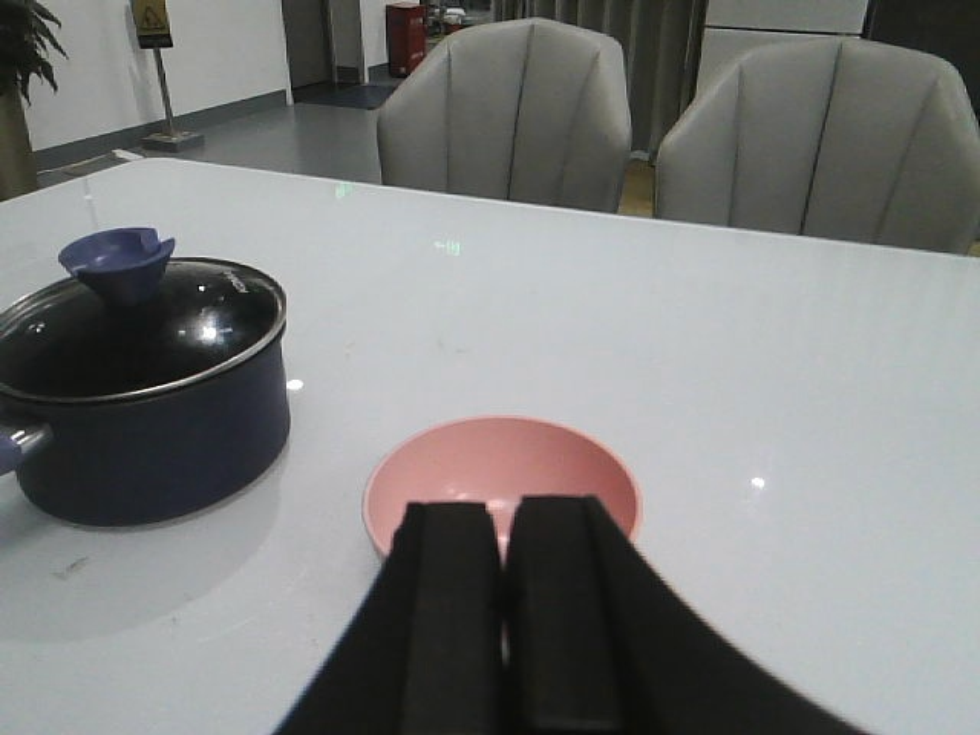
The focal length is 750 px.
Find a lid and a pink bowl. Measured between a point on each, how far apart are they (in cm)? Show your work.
Lid: pixel (72, 345), depth: about 42.5 cm
Pink bowl: pixel (495, 460), depth: about 42.9 cm
Difference in the image plane: about 24.5 cm
Depth difference = 42.9 - 42.5 = 0.4 cm
Total distance = sqrt(difference in the image plane^2 + depth difference^2) = sqrt(24.5^2 + 0.4^2) = 24.5 cm
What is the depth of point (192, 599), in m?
0.386
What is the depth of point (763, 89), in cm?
124.9
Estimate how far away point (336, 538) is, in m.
0.425
